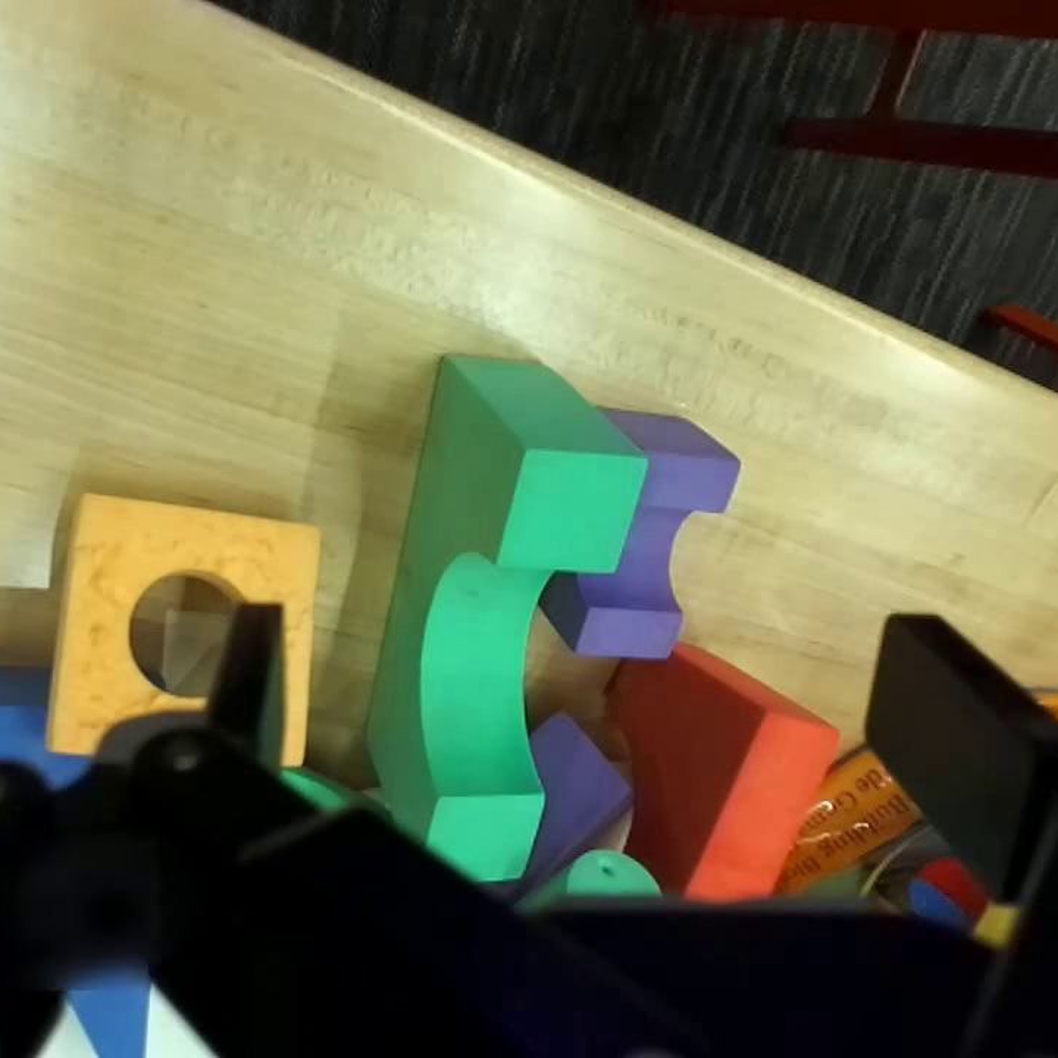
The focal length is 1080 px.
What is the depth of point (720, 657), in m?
0.437
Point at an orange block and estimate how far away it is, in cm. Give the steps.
Location: (733, 751)
Edge pixels: (629, 745), (801, 825)
Apparent size = √((801 - 629)² + (825 - 745)²) = 190 px
Real size ≈ 6.5 cm
Distance from the camera = focal length × real size / apparent size = 1080 × 6.5 / 190 = 36.9 cm
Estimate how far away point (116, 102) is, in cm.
29.2
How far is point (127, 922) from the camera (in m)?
0.113
